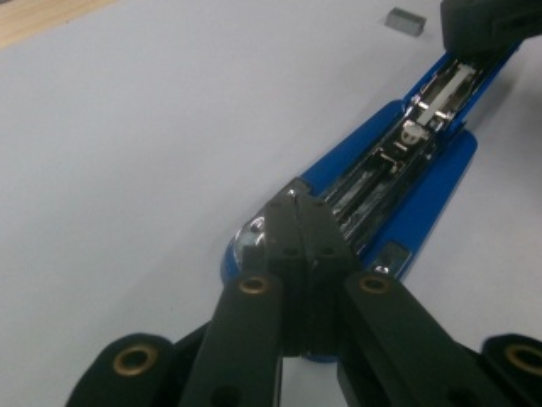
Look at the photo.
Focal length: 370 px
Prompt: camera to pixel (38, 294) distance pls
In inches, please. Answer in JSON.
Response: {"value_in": 5.3}

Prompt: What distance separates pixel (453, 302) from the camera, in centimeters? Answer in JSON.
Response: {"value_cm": 14.2}

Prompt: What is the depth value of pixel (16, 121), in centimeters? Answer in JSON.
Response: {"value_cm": 18.6}

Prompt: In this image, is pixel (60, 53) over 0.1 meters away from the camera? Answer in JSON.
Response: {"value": true}

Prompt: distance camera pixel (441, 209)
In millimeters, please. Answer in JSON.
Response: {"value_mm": 156}

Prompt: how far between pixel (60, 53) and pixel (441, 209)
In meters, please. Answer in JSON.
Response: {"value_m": 0.232}

